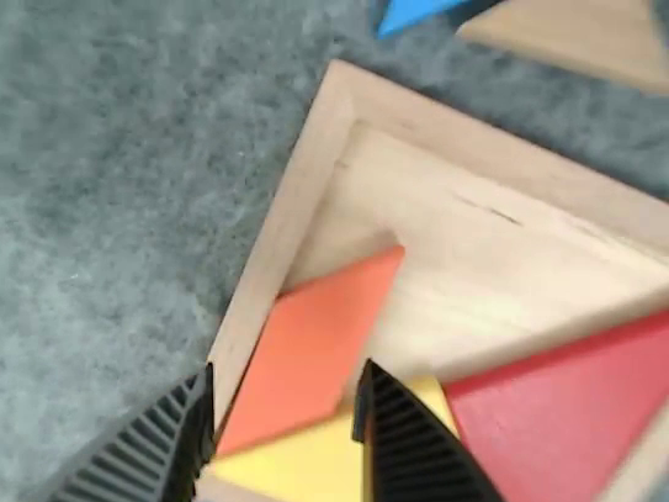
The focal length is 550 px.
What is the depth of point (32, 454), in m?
0.173
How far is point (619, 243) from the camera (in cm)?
13.7
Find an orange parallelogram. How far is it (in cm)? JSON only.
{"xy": [312, 347], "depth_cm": 14.4}
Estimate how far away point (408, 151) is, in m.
0.135
